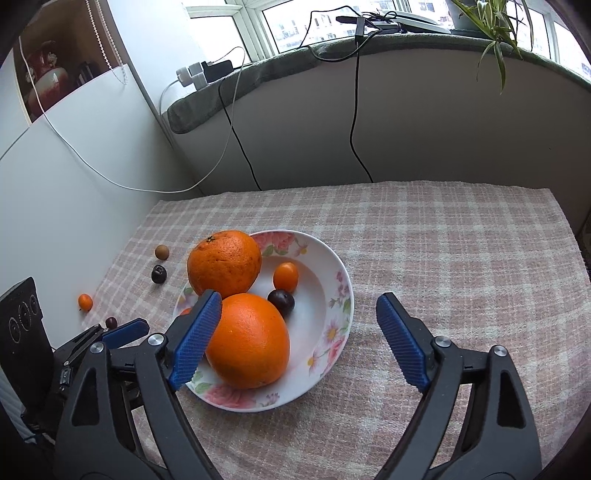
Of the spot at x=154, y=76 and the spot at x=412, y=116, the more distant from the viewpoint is the spot at x=154, y=76.
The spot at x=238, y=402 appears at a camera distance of 13 cm.
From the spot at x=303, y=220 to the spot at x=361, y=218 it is 7 cm.
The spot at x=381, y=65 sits 26 cm from the camera.
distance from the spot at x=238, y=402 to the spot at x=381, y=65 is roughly 43 cm
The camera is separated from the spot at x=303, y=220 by 29 cm.
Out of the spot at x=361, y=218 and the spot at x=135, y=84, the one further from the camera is the spot at x=135, y=84.
